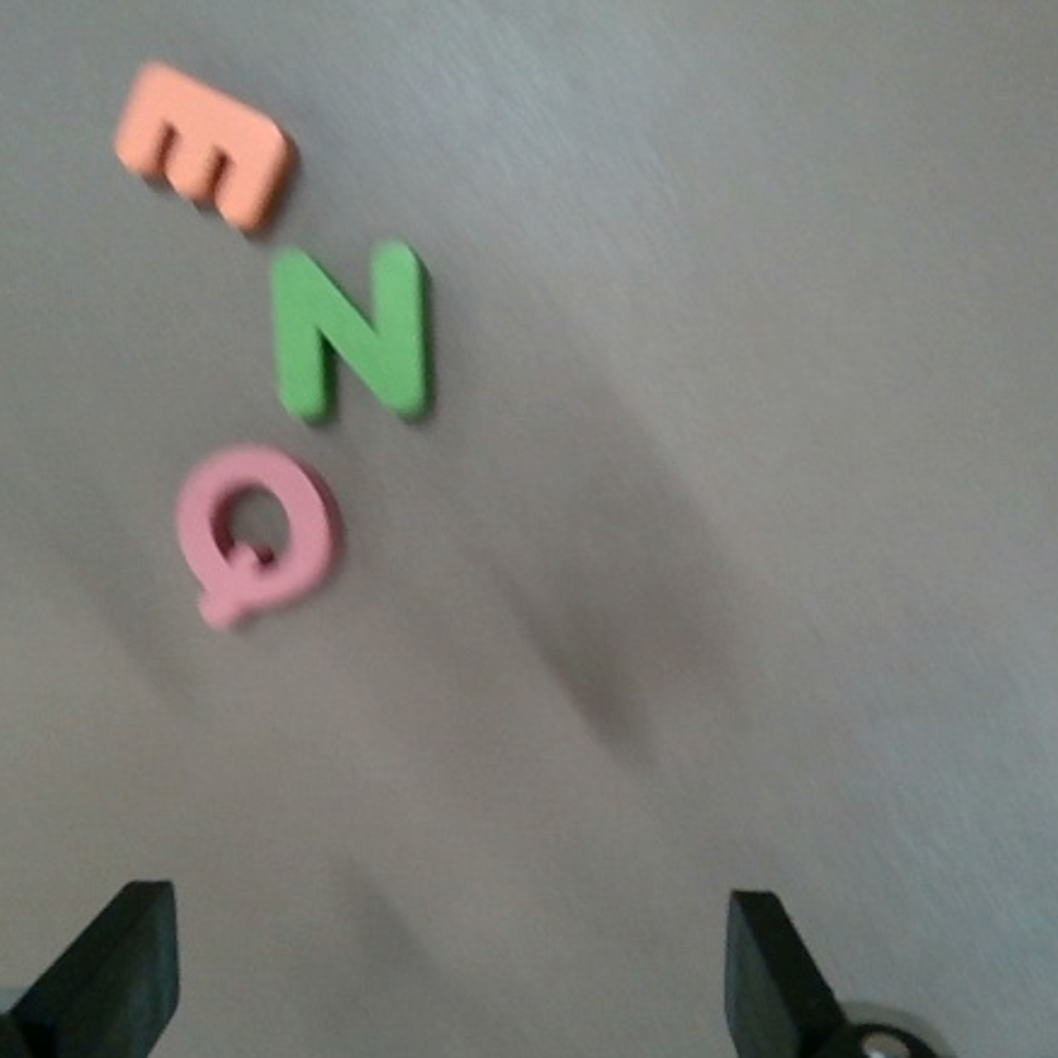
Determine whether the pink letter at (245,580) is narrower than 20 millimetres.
no
